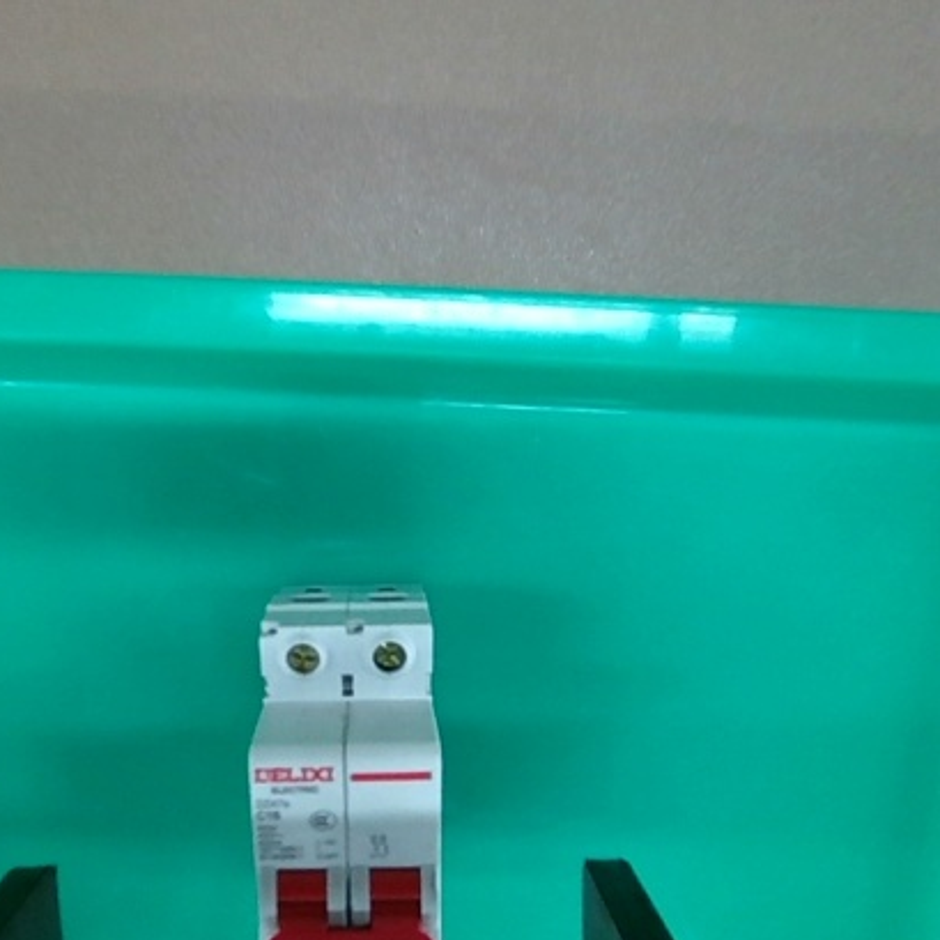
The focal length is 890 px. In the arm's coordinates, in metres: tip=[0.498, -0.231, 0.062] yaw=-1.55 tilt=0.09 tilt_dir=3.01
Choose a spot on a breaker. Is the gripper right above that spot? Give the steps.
Breaker: pixel (345, 745)
Going straight down, the gripper lands at: (322, 870)
Offset right in the image ≈ 0.004 m
Offset up in the image ≈ 0.023 m
Image right, in the arm's axes = (cos(yaw), sin(yaw)) = (cos(-1.55), sin(-1.55)) = (0.021, -1.000)
Image up, in the arm's axes = (-sin(yaw), cos(yaw)) = (1.000, 0.021)
Move = offset right · image right + offset up · image up = 0.004 · (0.021, -1.000) + 0.023 · (1.000, 0.021) = (0.023, -0.004) m
Goal = tip + move = (0.498, -0.231) + (0.023, -0.004) = (0.521, -0.235) m
Length of the move = √(0.023² + (-0.004)²) = 0.023 m
Lined up (within 0.02 m)? 0.023 ≥ 0.02, so no
